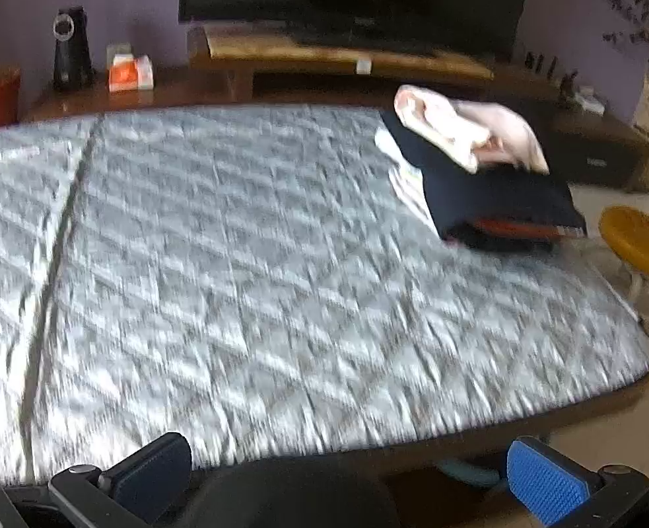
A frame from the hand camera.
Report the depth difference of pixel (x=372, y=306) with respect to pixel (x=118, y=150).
-151 mm

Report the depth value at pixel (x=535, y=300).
334 mm

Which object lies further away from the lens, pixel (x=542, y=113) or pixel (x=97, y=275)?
pixel (x=542, y=113)

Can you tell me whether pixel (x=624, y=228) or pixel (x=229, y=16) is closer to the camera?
pixel (x=624, y=228)

